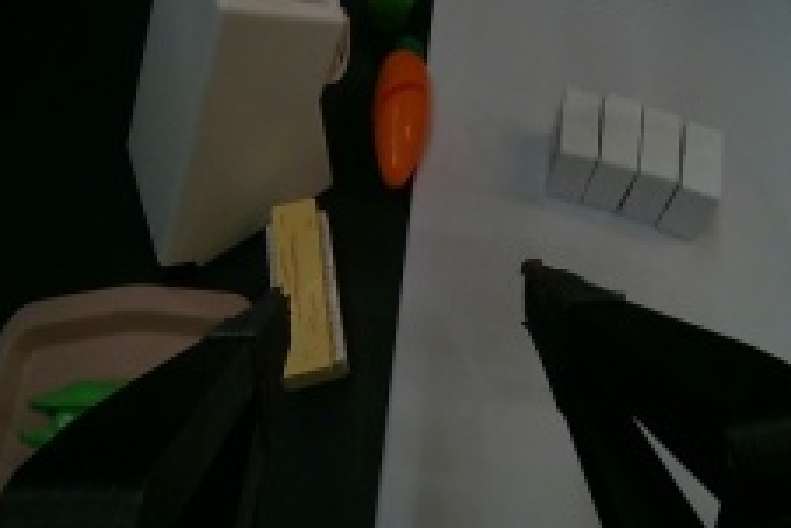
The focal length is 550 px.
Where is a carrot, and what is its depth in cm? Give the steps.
Position in the image: (404, 106)
Edges: (372, 118), (428, 118)
Span in pixels = 428 - 372 = 56 px
Actual span ~ 3.4 cm
Distance from the camera = focal length * actual span / span in pixels = 550 * 3.4 / 56 = 33.4 cm
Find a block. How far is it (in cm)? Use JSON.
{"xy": [229, 61], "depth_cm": 24.1}
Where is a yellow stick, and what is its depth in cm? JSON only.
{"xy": [306, 288], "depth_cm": 28.2}
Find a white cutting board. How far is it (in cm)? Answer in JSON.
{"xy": [565, 498], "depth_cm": 27.2}
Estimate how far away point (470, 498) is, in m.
0.272
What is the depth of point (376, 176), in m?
0.343
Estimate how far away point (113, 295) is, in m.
0.300
